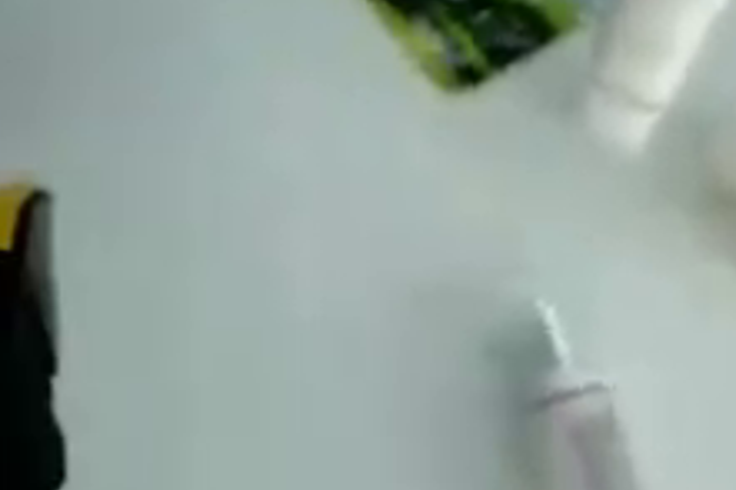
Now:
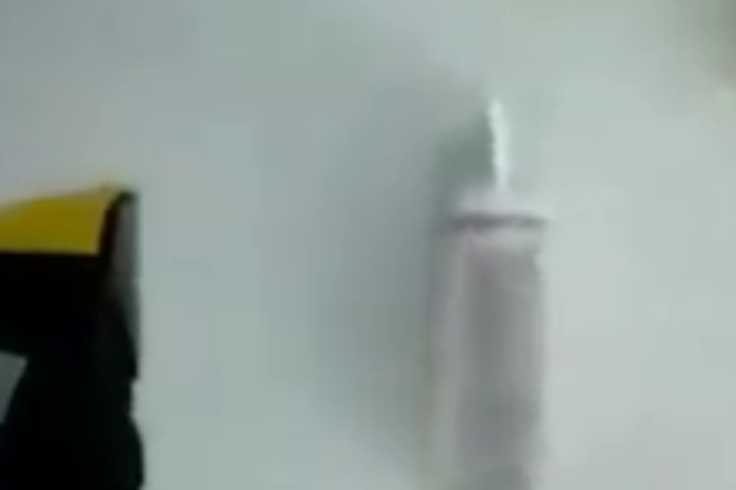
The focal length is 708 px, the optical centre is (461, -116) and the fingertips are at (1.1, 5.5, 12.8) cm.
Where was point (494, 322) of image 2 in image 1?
[595, 469]
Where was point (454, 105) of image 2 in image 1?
[499, 306]
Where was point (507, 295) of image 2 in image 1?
[599, 447]
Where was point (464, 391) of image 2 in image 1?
out of view
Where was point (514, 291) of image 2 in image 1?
[603, 443]
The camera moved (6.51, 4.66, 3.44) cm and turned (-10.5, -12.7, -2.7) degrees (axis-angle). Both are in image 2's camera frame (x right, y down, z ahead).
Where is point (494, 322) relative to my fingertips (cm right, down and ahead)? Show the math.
Same point in image 1: (595, 469)
Lens distortion: too large to triangulate
Depth by eye ≈ 15.3 cm
Right of the camera ≈ 0.8 cm
Down from the camera ≈ 11.0 cm
Offset = (right, down, depth) − fingertips = (0.8, 11.0, 15.3) − (1.1, 5.5, 12.8) = (-0.3, 5.5, 2.5) cm
Would closing now pinch that exact spot? no
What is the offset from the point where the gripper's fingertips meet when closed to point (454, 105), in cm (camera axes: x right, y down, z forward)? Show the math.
Same point in image 1: (499, 306)
Lens distortion: noticeable, but triangulation still works here
Without the rotation = (499, 306) rotated by (10.5, 12.7, 2.7) degrees = (635, 161)
Disparity in x = 635 − 454 = 181 px
Pixels from centre = 635 − 461 = 174 px
Depth = (focal length × move right − pixels from centre × move ahead) ÷ disparity = (708 × 6.51 − 174 × 3.44) ÷ 181 = (4609.08 − 598.56) ÷ 181 = 4010.52 ÷ 181 = 22.2 cm
Right of the camera ≈ -0.2 cm
Down from the camera ≈ 7.1 cm
Offset = (right, down, depth) − fingertips = (-0.2, 7.1, 22.2) − (1.1, 5.5, 12.8) = (-1.3, 1.6, 9.4) cm
Would closing now pinch that exact spot? no
